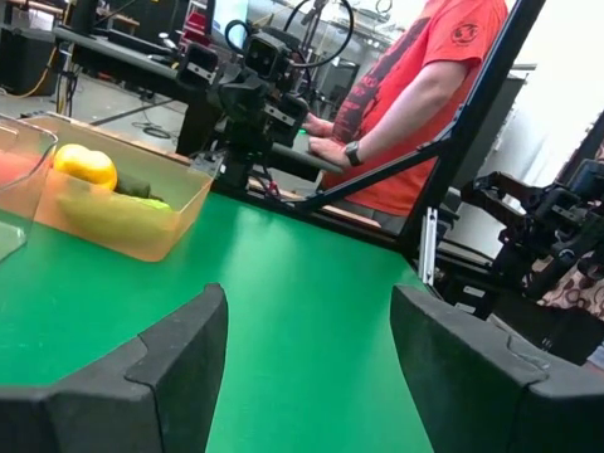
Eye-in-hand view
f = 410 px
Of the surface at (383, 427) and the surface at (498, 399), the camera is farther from the surface at (383, 427).
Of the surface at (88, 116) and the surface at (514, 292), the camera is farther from the surface at (88, 116).
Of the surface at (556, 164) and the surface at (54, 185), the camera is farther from the surface at (556, 164).
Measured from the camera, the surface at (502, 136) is 410.5 cm away.
